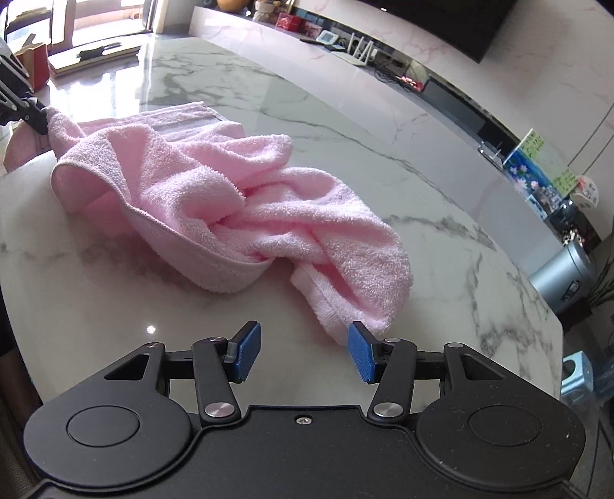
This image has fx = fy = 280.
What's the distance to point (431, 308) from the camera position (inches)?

10.7

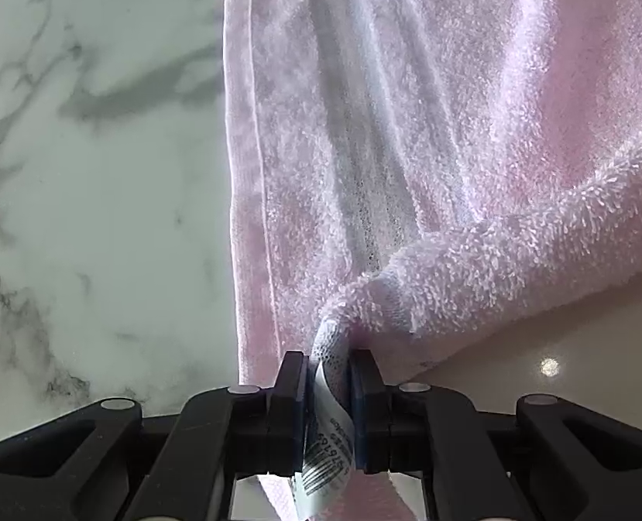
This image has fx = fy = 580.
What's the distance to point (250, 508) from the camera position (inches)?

7.3

